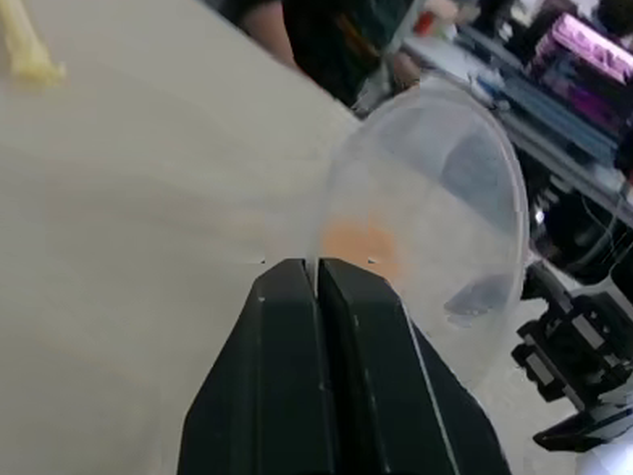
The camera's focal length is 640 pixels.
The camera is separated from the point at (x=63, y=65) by 21 inches.
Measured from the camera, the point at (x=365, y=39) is 45 inches away.
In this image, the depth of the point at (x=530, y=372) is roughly 16 inches.
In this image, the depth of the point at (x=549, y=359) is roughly 16 inches.
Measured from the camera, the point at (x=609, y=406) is 15 inches away.
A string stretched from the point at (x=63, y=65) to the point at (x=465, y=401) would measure 22 inches.
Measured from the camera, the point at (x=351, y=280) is 3 inches away.
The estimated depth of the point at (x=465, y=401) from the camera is 3 inches.
